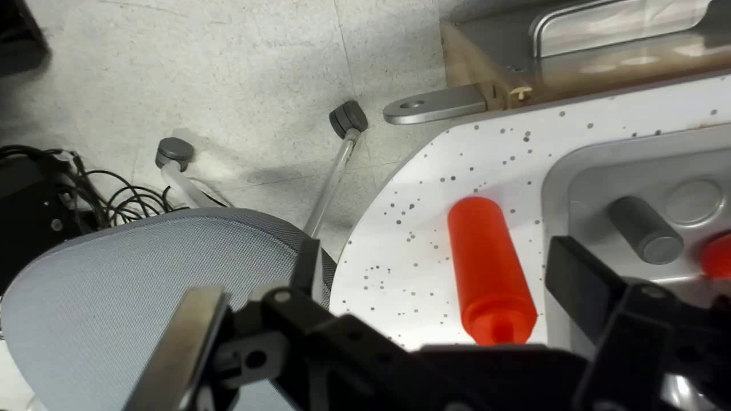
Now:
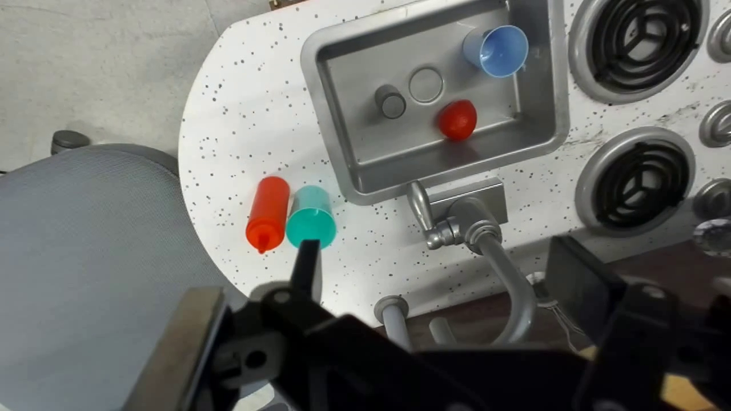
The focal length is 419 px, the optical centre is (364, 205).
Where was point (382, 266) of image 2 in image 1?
out of view
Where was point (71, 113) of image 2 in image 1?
[178, 120]
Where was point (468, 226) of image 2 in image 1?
out of view
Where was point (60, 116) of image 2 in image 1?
[167, 122]
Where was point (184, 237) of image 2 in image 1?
hidden
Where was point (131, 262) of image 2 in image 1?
hidden
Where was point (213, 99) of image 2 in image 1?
[396, 223]
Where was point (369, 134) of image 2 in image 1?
hidden
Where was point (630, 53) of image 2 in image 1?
out of view
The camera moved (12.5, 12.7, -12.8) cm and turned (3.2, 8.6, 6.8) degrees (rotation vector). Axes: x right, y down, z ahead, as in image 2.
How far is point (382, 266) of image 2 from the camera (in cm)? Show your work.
Match in image 1: out of view, so can't triangulate
Estimated depth ≈ 49.6 cm
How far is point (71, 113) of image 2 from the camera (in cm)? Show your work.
Match in image 1: (178, 120)
Lens distortion: small
Without the rotation = (178, 120) rotated by (-3.2, -8.6, -6.8) degrees = (91, 166)
Parallax in y = 166 − 113 = 53 px
Pixels from centre = 166 − 205 = -39 px
Depth = (focal length × move down − pixels from centre × move ahead) ÷ parallax = (419 × 12.7 − (-39) × (-12.8)) ÷ 53 = (5321.3 − 499.2) ÷ 53 = 4822.1 ÷ 53 = 91.0 cm
